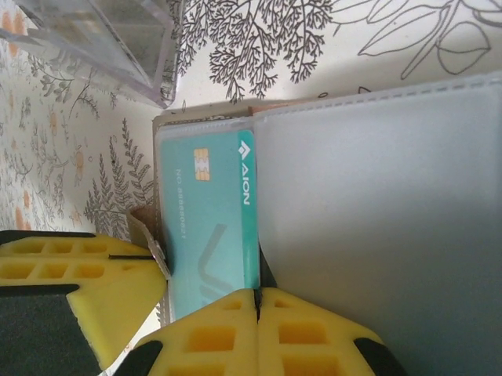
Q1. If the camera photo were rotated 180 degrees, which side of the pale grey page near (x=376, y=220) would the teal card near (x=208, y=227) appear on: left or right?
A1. Right

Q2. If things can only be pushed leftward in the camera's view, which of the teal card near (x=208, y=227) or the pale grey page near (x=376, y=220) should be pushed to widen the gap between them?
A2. The teal card

